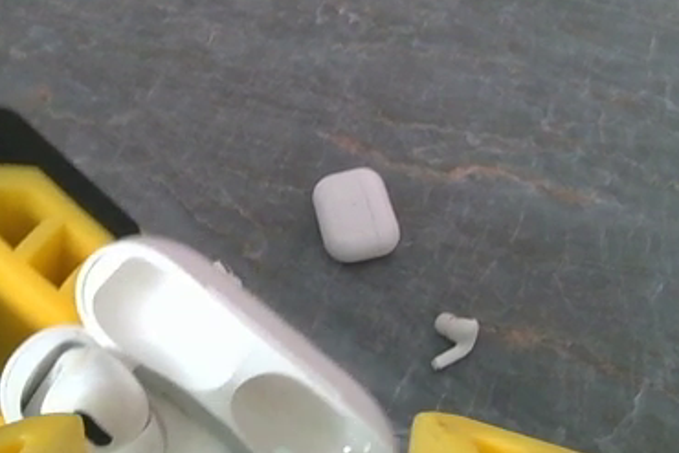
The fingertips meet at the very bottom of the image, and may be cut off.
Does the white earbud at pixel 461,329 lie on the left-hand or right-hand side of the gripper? right
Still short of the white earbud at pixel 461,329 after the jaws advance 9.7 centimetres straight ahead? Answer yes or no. yes
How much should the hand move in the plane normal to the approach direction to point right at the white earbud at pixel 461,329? right by 11.4 centimetres, down by 16.7 centimetres
